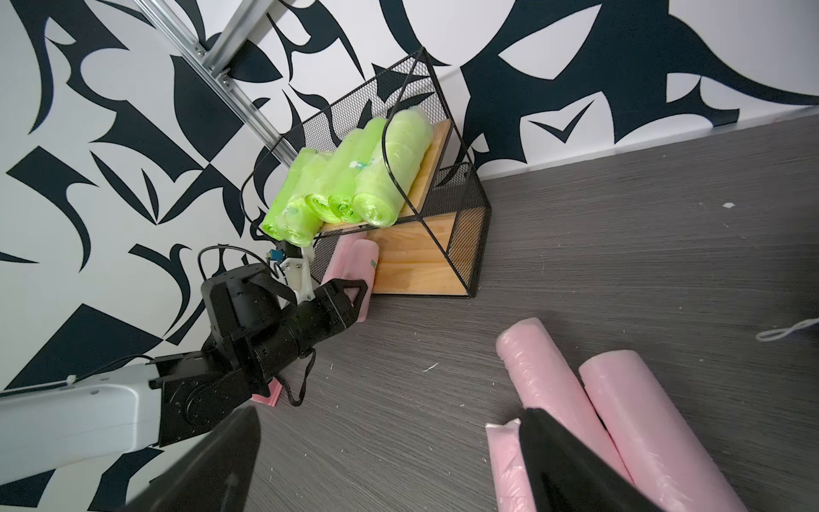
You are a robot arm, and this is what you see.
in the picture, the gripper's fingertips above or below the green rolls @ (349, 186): below
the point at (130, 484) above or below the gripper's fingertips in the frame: below
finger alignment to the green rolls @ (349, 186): left by 2 inches; up by 0 inches
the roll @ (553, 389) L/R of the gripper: right
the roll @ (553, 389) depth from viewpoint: 10 inches
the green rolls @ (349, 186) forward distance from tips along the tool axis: 10 inches
